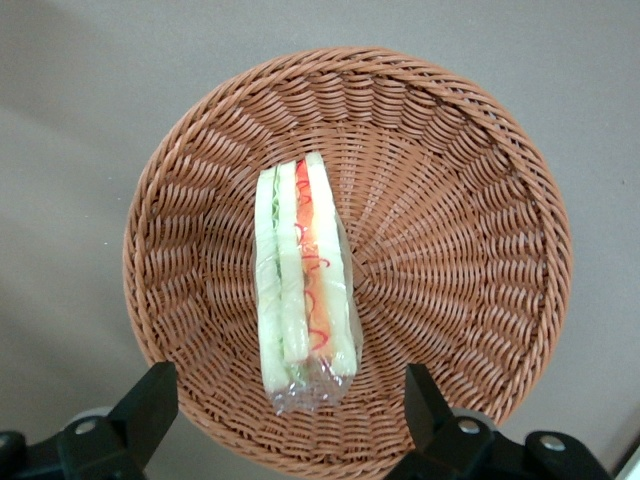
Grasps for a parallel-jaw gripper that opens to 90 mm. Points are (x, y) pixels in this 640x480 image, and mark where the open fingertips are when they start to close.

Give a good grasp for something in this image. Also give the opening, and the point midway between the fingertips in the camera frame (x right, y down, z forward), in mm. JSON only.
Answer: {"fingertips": [[237, 343], [375, 267]], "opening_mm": 89, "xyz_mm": [-10, 34, 214]}

